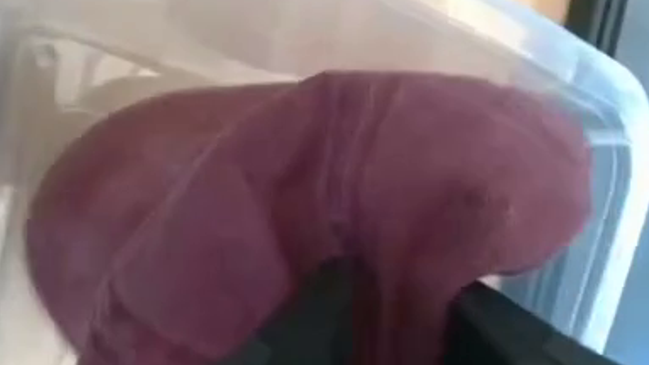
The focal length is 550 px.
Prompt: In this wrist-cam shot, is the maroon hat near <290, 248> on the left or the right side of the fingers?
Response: From what I can see, left.

